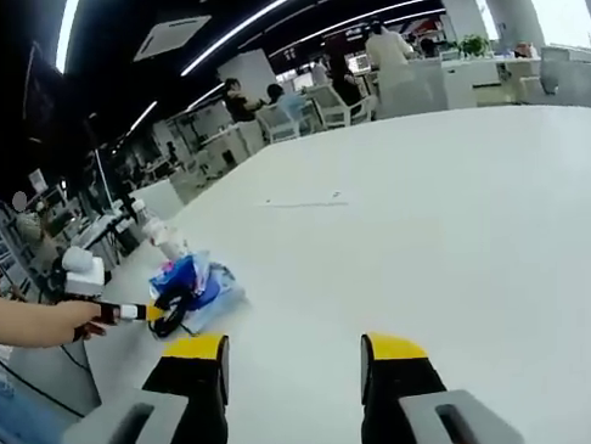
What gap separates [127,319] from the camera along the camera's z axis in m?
0.320

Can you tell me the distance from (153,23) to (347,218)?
3.283 m

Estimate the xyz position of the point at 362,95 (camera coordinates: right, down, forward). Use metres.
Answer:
(0.778, -1.445, 2.614)

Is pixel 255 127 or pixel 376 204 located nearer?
pixel 376 204

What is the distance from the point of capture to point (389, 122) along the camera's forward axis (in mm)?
874

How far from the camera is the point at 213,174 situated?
4786 millimetres

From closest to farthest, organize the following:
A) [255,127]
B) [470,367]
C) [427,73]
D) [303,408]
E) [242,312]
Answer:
[470,367] → [303,408] → [242,312] → [427,73] → [255,127]

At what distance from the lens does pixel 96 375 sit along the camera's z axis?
1.027 feet

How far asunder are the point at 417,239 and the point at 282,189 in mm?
438

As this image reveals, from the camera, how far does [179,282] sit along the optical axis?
0.426 meters

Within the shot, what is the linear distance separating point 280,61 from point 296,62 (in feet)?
0.857

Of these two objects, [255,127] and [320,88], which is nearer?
[320,88]

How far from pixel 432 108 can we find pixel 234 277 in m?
1.425

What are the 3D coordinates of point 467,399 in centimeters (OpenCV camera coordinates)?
(4.8, 4.9, 4.6)

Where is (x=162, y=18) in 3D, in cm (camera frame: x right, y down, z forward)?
(-155.7, -241.5, 200.5)

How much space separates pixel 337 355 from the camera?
237 millimetres

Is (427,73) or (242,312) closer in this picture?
(242,312)

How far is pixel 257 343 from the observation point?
0.291 meters

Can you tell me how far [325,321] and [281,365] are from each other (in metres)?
0.073

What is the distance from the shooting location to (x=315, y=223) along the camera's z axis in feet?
1.575

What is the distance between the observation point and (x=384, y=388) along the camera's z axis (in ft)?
0.218

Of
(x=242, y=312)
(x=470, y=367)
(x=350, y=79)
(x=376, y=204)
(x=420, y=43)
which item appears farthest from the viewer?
(x=420, y=43)

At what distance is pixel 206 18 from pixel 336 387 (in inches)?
154.71
